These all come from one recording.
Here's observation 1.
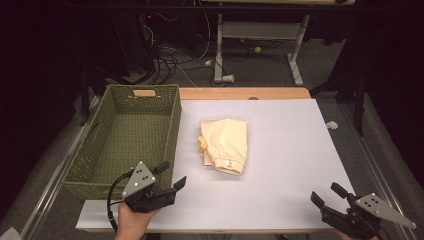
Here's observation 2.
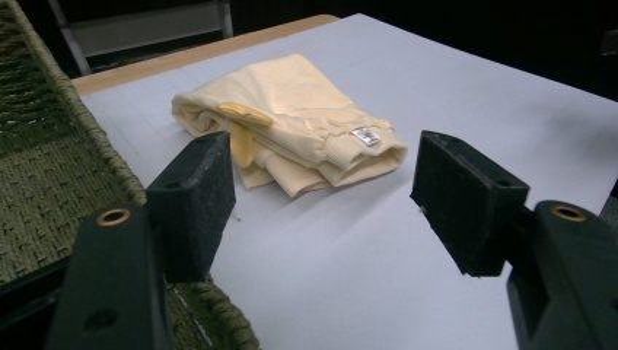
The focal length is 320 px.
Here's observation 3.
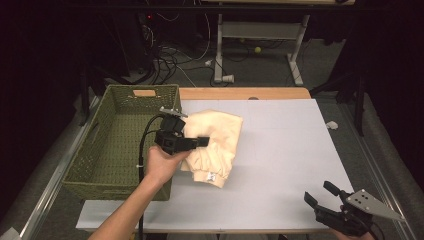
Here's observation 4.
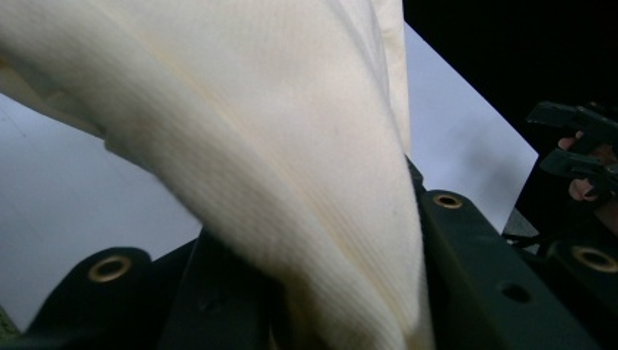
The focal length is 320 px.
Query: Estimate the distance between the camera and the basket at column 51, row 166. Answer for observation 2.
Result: About 28.6 cm.
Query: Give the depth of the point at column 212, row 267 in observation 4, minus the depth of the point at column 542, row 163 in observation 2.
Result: -26.7 cm.
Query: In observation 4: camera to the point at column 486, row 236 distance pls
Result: About 6.8 cm.
